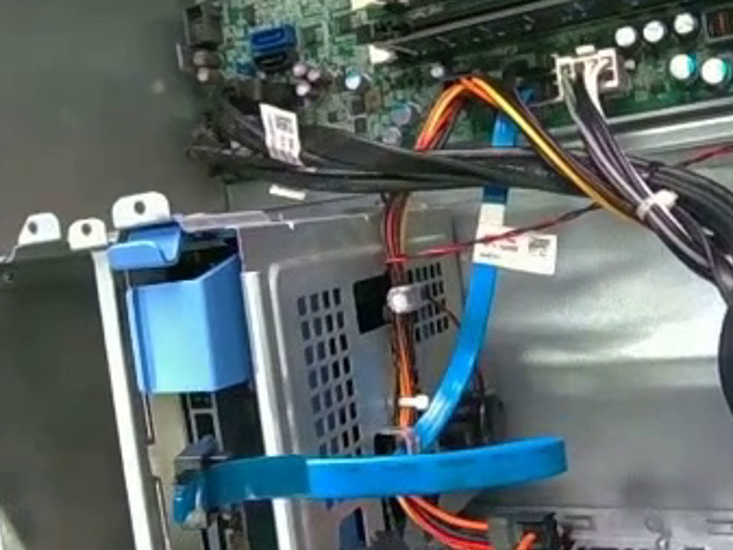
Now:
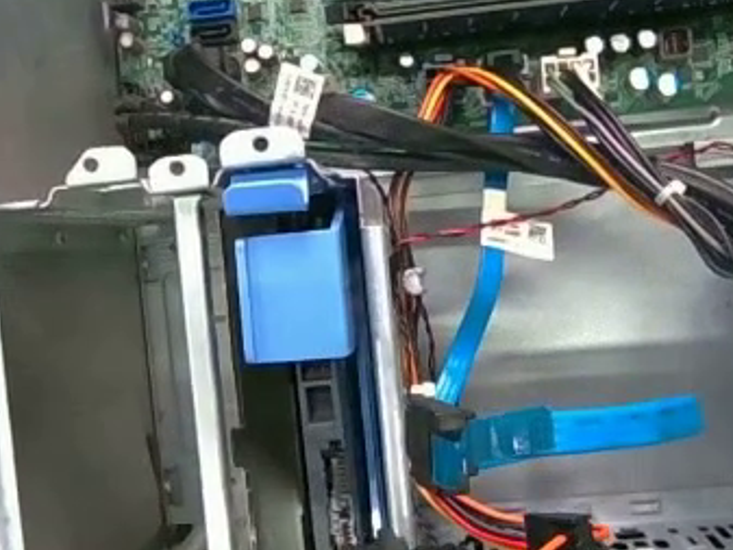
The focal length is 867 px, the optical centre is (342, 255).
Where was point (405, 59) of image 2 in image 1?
[436, 70]
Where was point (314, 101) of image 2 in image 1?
[294, 135]
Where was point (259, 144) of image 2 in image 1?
[139, 208]
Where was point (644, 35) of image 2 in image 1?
[682, 20]
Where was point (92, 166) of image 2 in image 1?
[33, 229]
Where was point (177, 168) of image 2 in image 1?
[86, 229]
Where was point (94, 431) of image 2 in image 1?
hidden
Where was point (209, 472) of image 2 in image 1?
[132, 482]
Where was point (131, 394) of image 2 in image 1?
hidden
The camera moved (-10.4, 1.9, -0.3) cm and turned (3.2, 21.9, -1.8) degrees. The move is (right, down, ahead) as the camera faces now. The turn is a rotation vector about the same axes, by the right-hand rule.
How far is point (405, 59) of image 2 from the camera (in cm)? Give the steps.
In image 1: (436, 70)
Lens distortion: small
With the camera's turn undone = (436, 70) rotated by (-3.2, -21.9, 1.8) degrees = (104, 113)
Shift in x = 104 - 405 = -301 px
Pixels from centre = 104 - 342 = -238 px
Depth = (focal length * move right - pixels from centre * move ahead) / shift = (867 * (-10.4) - (-238) * (-0.3)) / (-301) = (-9016.8 - 71.4) / (-301) = -9088.2 / (-301) = 30.2 cm
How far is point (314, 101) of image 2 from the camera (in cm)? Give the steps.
In image 1: (294, 135)
Lens distortion: small
With the camera's turn undone = (294, 135) rotated by (-3.2, -21.9, 1.8) degrees = (-58, 168)
Shift in x = -58 - 314 = -372 px
Pixels from centre = -58 - 342 = -400 px
Depth = (focal length * move right - pixels from centre * move ahead) / shift = (867 * (-10.4) - (-400) * (-0.3)) / (-372) = (-9016.8 - 120) / (-372) = -9136.8 / (-372) = 24.6 cm
